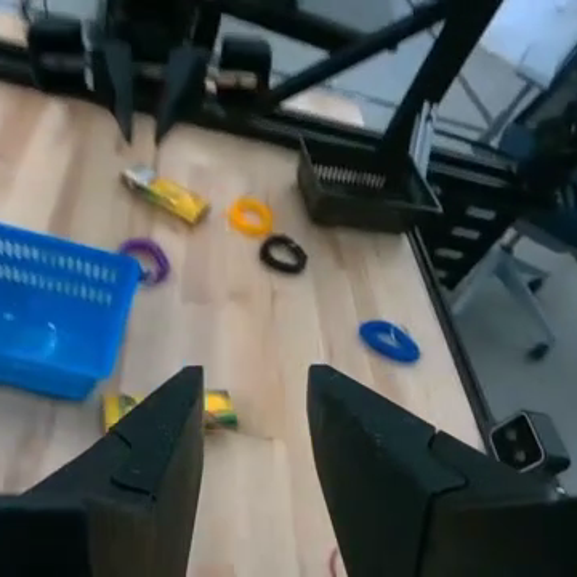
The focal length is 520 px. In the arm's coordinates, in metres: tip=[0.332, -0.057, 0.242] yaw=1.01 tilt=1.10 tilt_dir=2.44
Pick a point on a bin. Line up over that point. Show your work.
Bin: pixel (8, 305)
Going straight down, the gripper lands: below the picture
Gap right in the picture ≈ -0.112 m
Gap up in the picture ≈ 0.213 m
Picture right, in the arm's axes = (cos(yaw), sin(yaw)) = (cos(1.01), sin(1.01)) = (0.532, 0.847)
Picture up, in the arm's axes = (-sin(yaw), cos(yaw)) = (-0.847, 0.532)
Move = gap right × picture right + gap up × picture up = -0.112 × (0.532, 0.847) + 0.213 × (-0.847, 0.532) = (-0.240, 0.018) m
Goal = tip + move = (0.332, -0.057) + (-0.240, 0.018) = (0.092, -0.039) m
Length of the move = √((-0.240)² + 0.018²) = 0.241 m
Lined up before moving (within 0.02 m)? 0.241 ≥ 0.02, so no
